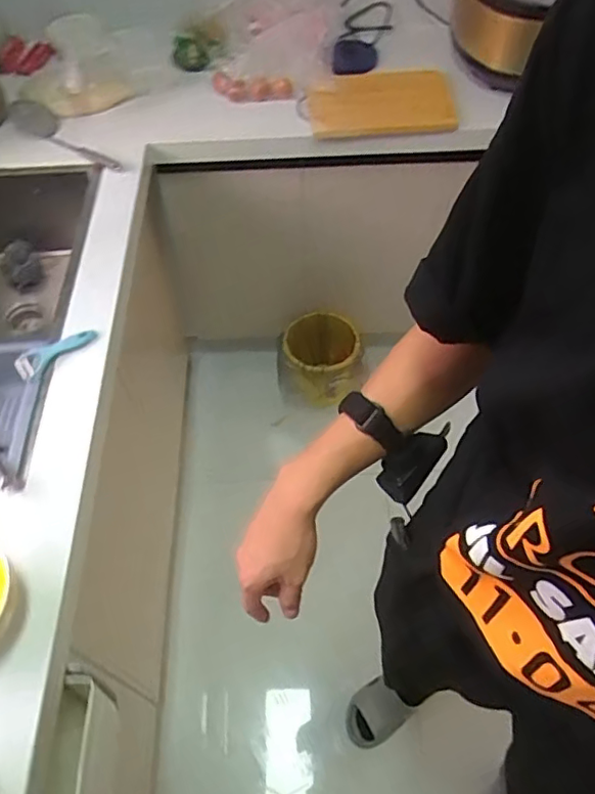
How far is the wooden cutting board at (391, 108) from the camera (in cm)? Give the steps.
Opposite edges: (306, 108), (453, 97)
Actual span ≈ 32.7 cm
Span in the image = √((453 - 306)² + (108 - 97)²) = 147 px
Focal length ≈ 590 px
Depth = focal length · actual span / span in the image = 590 · 32.7 / 147 = 131.2 cm
